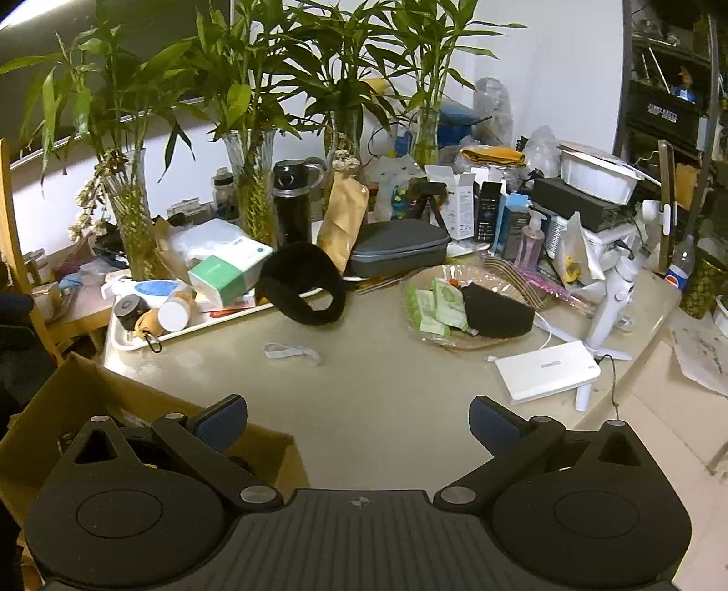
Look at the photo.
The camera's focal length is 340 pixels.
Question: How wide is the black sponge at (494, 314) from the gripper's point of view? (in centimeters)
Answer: Approximately 7.2 cm.

